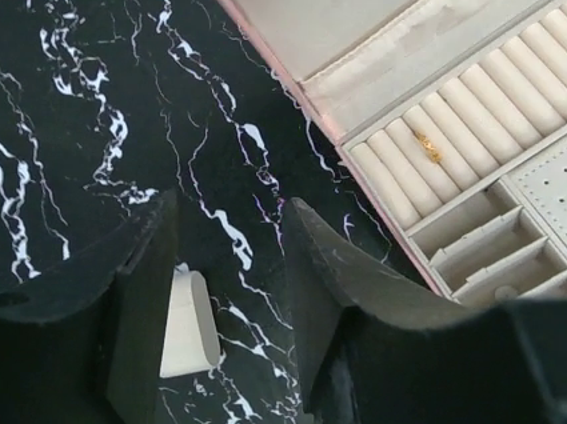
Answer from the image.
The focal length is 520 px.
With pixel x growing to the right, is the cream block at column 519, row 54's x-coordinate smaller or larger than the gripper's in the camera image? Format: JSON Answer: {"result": "larger"}
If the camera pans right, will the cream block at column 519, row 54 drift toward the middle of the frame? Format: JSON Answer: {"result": "yes"}
